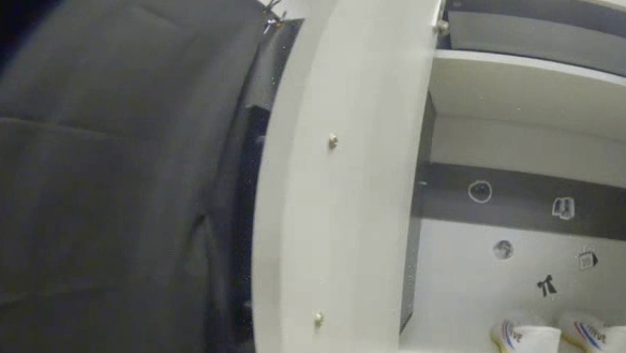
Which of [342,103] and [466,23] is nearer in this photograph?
[342,103]

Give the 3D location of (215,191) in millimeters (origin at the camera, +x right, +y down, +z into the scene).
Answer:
(-306, 37, 1049)

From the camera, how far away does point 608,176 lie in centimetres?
48.9

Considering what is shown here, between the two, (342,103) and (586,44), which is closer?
(342,103)

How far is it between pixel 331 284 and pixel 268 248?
0.063 metres

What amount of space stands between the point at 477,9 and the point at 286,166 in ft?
1.798

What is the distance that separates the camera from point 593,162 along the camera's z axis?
0.510 m

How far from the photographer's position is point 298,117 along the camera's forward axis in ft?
0.478

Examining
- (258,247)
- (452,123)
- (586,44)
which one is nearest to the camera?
(258,247)

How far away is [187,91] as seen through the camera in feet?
3.202

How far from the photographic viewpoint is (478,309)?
0.571 meters

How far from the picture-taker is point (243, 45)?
1.175 metres

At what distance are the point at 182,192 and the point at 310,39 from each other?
0.901 meters

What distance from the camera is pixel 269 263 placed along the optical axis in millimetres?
139

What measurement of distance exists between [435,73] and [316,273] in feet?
1.403

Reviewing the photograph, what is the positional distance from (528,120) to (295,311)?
62.5 centimetres

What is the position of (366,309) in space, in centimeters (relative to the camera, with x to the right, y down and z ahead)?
(3.6, 11.4, 24.1)

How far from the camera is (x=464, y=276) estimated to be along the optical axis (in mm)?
597

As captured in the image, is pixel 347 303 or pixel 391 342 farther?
pixel 391 342

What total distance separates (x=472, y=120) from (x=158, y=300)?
92.2 centimetres

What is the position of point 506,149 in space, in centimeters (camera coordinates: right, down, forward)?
(37.1, -7.5, 60.0)

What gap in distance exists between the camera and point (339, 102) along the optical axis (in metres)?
0.181

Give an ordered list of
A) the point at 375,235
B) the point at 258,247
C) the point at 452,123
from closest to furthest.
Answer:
the point at 258,247 < the point at 375,235 < the point at 452,123
